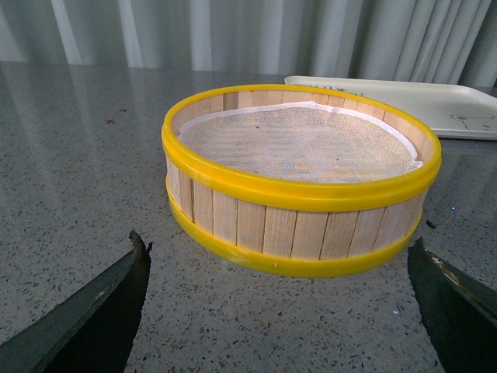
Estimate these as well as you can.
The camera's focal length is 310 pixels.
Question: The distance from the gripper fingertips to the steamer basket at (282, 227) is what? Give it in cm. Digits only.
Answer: 7.9

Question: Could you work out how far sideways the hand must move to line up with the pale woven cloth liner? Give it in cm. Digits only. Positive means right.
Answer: 5.6

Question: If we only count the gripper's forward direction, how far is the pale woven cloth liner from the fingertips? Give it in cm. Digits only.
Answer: 21.9

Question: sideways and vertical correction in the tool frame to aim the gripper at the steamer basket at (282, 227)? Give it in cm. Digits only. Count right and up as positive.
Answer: 1.1, -3.9

